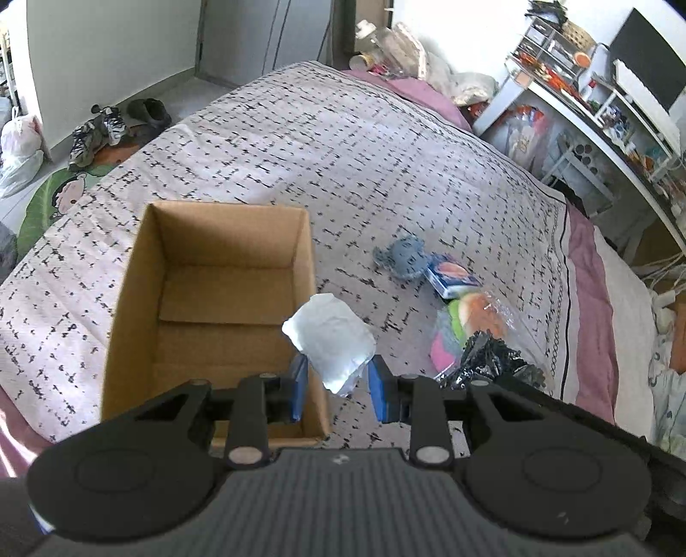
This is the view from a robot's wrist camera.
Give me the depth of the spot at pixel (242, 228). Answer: 286 millimeters
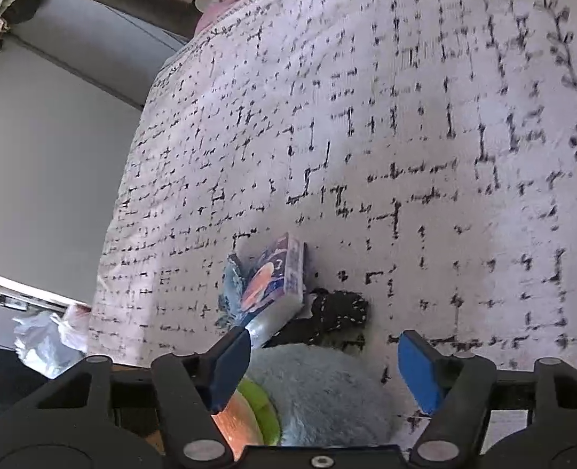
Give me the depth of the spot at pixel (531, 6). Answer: 210 millimeters
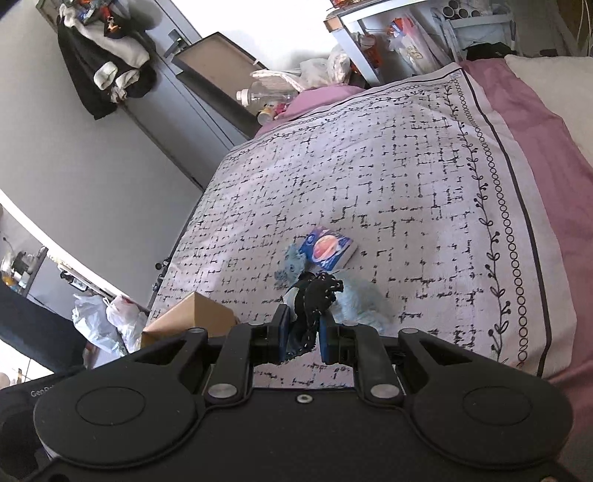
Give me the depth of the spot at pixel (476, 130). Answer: 368 millimeters
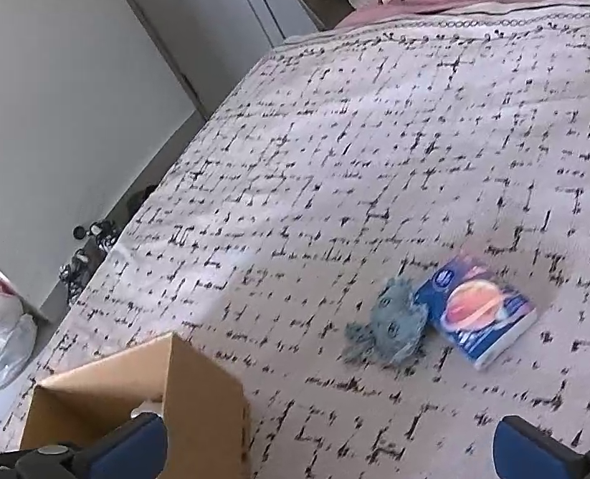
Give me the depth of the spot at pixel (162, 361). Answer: 355 millimeters
